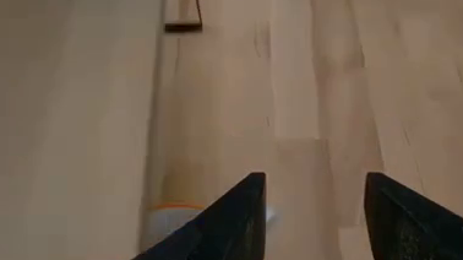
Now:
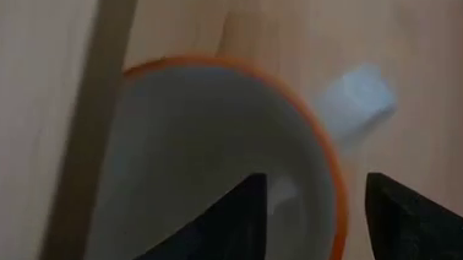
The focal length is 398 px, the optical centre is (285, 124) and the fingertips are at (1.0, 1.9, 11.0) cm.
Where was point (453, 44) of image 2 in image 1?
[314, 169]
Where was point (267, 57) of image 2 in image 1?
[196, 192]
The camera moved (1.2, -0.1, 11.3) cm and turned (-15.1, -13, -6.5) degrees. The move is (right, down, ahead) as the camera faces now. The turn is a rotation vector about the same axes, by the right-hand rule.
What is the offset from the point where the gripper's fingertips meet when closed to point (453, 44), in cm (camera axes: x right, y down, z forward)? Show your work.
In image 1: (314, 169)
Lens distortion: small
With the camera's turn undone = (314, 169) rotated by (15.1, 13, 6.5) degrees = (409, 71)
Shift in x = 409 - 453 = -44 px
Pixels from centre = 409 - 285 = 124 px
Depth = (focal length * move right - pixels from centre * move ahead) / shift = (398 * 1.2 - 124 * 11.3) / (-44) = (477.6 - 1401.2) / (-44) = -923.6 / (-44) = 21.0 cm
Right of the camera = (x - centre x) * depth / focal length = (453 - 285) * 21.0 / 398 = 8.9 cm
Down from the camera = (y - centre y) * depth / focal length = (44 - 124) * 21.0 / 398 = -4.2 cm
Offset = (right, down, depth) - fingertips = (8.9, -4.2, 21.0) - (1.0, 1.9, 11.0) = (7.9, -6.1, 10.0) cm
Between the fingers? no
